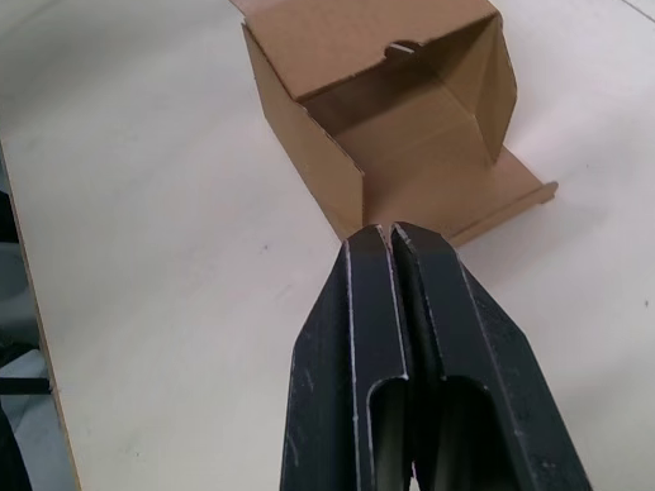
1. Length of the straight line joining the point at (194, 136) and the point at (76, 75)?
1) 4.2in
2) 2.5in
1
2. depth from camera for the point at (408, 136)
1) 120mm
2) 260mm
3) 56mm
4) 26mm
2
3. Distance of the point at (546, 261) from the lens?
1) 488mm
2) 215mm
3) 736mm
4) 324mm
2
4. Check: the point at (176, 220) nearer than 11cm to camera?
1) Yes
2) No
2
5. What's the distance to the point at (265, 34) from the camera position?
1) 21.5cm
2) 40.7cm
1
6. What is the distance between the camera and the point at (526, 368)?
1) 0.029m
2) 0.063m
2
